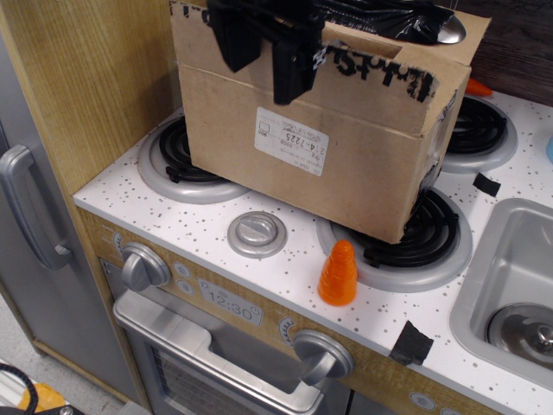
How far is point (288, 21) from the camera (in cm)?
29.1
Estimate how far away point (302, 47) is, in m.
0.30
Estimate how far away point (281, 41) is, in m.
0.30
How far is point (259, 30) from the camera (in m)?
0.33
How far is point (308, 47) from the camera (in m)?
0.30
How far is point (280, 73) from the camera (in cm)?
31.7
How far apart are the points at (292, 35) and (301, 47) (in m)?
0.009
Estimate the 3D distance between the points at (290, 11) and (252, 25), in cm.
4.1
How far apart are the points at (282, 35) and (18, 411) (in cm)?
24.9
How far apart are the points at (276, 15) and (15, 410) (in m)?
0.25
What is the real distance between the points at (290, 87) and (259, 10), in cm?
4.8
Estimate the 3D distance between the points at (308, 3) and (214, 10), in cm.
6.9
